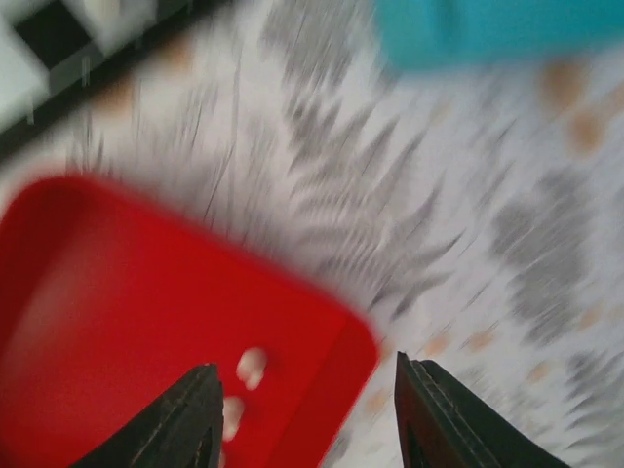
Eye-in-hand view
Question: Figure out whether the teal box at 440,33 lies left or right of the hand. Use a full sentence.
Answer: To reach the teal box at 440,33, the hand has to go right.

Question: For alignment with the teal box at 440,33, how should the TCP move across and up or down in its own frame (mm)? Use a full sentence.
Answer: Aligning the claw with the teal box at 440,33 in the tool frame takes 56 millimeters to the right and 74 millimeters up.

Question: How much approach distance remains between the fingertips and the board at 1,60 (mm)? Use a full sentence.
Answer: Along where the gripper points, the separation between its tips and the board at 1,60 is 132 millimeters.

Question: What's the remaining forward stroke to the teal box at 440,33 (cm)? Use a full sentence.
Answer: Along the tool axis, the teal box at 440,33 sits beyond the tool tip by 15 centimeters.

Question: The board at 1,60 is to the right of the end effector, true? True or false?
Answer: False.

